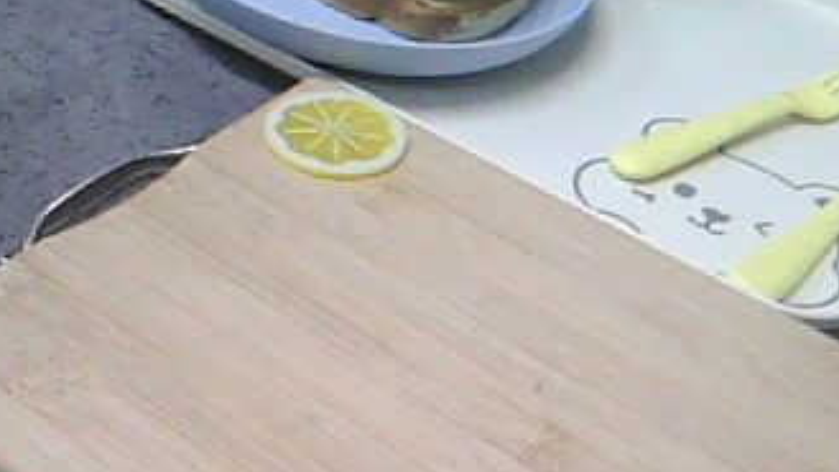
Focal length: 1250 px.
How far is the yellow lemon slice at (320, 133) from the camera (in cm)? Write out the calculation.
Physical size ≈ 5.7 cm
Edge pixels: (266, 133), (406, 133)
Apparent size = 406 - 266 = 140 px
Distance = focal length · physical size / apparent size = 1250 · 5.7 / 140 = 50.9 cm
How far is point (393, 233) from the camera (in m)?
0.47
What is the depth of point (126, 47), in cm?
56.9
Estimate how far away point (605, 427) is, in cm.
40.5
